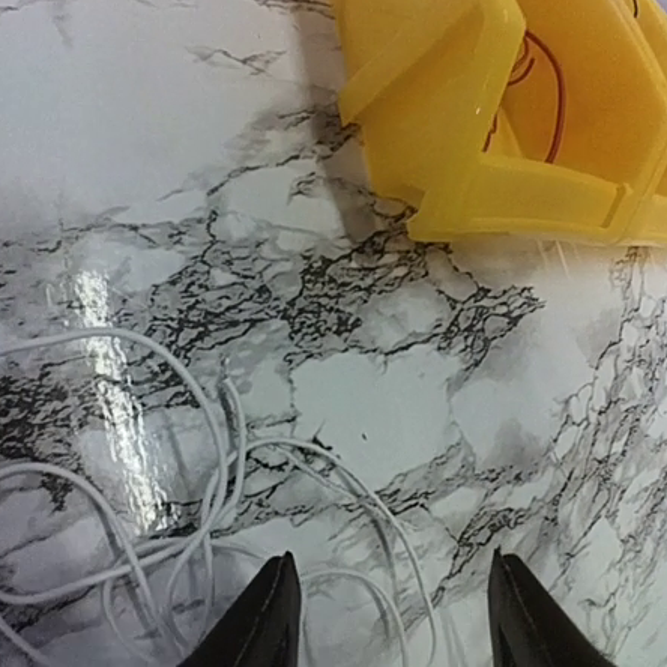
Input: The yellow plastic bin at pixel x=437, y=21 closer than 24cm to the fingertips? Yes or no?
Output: yes
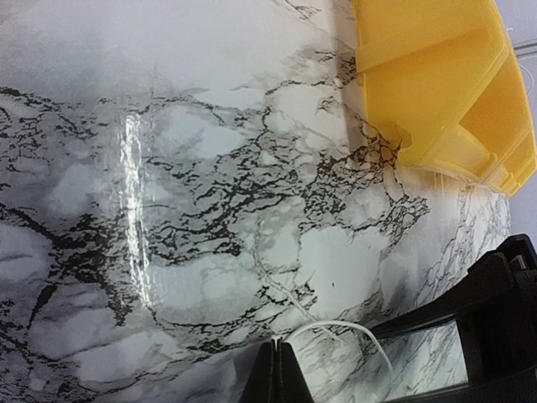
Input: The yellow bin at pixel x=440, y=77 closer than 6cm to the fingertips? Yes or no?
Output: no
